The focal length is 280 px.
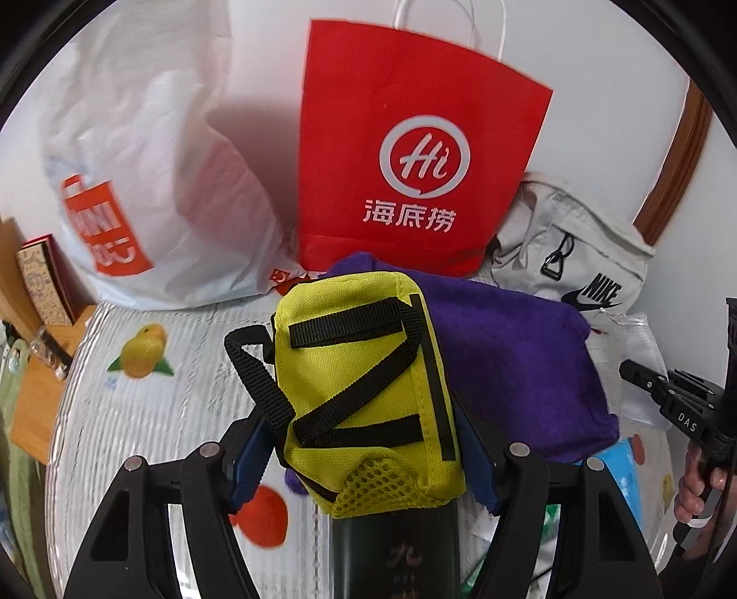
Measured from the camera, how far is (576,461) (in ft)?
0.626

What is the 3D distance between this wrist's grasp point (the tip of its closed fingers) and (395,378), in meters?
0.031

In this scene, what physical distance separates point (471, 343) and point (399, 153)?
211 millimetres

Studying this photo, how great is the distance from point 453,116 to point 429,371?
0.218 metres

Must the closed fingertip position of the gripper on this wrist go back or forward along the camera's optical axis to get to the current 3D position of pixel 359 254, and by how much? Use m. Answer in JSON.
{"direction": "forward", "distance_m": 0.152}

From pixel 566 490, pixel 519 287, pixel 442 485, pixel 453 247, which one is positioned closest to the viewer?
pixel 566 490

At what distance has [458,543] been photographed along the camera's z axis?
12.9 centimetres

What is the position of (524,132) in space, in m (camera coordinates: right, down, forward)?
(0.155, -0.181, 0.195)

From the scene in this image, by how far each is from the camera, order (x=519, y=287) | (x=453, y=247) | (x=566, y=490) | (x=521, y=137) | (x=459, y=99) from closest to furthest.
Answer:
(x=566, y=490)
(x=459, y=99)
(x=521, y=137)
(x=453, y=247)
(x=519, y=287)

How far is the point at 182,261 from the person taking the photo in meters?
0.193

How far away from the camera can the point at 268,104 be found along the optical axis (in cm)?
24.8

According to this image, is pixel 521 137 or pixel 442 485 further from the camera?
pixel 521 137

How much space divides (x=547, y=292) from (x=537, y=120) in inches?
8.96

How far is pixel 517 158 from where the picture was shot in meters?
0.218

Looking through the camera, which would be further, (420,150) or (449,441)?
(420,150)

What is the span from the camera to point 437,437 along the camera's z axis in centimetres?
9.1

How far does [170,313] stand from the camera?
257 mm

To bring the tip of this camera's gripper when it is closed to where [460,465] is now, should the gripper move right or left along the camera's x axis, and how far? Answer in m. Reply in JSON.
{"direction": "right", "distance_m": 0.034}

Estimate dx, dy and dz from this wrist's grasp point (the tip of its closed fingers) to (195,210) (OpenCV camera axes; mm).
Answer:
(-122, -114, 37)

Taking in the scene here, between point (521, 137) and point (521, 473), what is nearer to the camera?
point (521, 473)

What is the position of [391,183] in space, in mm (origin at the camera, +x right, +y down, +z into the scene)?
(25, -129, 243)

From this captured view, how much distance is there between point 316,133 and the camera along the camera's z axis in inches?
7.90

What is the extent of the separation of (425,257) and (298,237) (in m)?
0.148

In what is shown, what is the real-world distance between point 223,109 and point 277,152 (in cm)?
9.5

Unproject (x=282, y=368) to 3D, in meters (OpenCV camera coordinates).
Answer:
(-0.034, 0.020, 0.114)

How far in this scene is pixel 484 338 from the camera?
306 millimetres

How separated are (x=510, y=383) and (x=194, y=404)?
31.6cm
